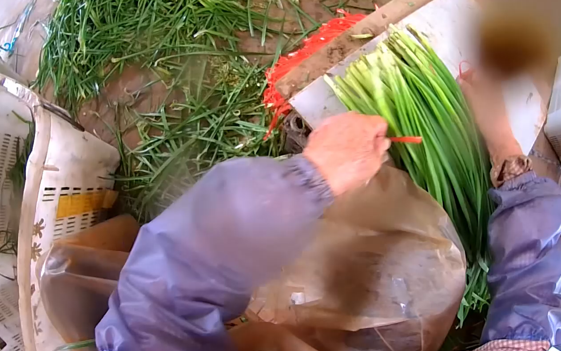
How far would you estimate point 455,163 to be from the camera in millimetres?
298

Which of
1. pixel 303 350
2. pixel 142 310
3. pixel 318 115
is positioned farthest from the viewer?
pixel 318 115

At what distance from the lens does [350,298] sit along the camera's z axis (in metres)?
0.30

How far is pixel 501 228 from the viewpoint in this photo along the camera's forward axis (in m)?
0.25

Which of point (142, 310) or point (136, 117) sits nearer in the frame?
point (142, 310)

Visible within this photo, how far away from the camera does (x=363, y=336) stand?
27.3 cm

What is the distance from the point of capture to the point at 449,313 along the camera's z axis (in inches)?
8.97

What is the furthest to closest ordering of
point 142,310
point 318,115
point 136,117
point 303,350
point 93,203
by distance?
point 136,117 → point 93,203 → point 318,115 → point 303,350 → point 142,310

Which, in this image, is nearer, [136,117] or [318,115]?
[318,115]

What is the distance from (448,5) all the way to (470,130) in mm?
298

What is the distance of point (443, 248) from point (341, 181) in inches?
5.34

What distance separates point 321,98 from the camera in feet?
1.16

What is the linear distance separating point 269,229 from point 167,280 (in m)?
0.10

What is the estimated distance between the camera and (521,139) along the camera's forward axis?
14.47 inches

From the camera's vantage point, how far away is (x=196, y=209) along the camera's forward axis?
8.51 inches

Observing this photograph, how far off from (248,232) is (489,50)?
0.55 metres

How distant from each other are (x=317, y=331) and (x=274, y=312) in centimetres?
15.0

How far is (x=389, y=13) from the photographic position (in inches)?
14.77

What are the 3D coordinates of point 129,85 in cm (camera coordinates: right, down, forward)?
(-44.2, -25.3, 67.2)

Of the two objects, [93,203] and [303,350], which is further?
[93,203]

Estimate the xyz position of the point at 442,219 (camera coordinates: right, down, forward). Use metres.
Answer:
(0.192, 0.055, 0.281)

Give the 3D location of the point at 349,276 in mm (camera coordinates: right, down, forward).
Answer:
(82, 123, 307)

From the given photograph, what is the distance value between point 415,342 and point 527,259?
0.552 feet
